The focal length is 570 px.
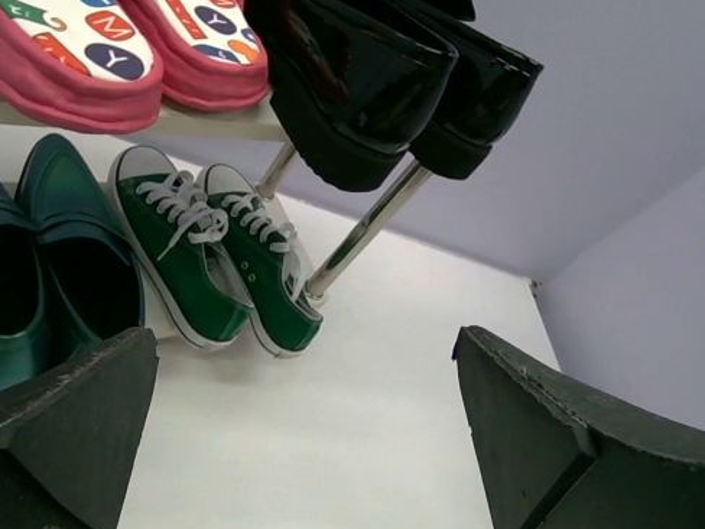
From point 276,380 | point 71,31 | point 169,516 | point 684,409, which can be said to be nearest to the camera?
point 71,31

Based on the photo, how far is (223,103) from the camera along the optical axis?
0.323 m

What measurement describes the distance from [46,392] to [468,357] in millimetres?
95

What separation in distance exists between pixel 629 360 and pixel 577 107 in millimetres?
438

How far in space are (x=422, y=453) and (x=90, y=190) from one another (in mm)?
507

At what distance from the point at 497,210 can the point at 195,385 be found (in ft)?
2.012

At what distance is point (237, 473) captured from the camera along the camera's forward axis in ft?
1.897

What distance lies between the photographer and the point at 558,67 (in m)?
0.774

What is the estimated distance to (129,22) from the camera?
0.940 feet

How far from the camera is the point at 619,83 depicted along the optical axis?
2.640 feet

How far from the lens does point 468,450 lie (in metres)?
0.779

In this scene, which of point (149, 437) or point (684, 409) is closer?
point (149, 437)

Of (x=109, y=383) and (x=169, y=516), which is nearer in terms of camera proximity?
(x=109, y=383)

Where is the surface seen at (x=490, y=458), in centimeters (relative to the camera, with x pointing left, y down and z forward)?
(-3.0, 4.2, 12.3)

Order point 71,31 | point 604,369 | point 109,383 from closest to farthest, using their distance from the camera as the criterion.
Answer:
point 109,383, point 71,31, point 604,369

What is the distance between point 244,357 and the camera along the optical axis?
667 millimetres

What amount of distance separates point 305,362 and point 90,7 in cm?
50.8

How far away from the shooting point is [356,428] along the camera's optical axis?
695 mm

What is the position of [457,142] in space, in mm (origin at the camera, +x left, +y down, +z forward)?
(-74, -86, 405)

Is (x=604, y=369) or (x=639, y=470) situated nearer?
(x=639, y=470)

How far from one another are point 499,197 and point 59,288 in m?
0.728

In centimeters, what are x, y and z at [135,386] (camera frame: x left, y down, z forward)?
(5.2, 2.9, 13.2)

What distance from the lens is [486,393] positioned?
0.126 metres
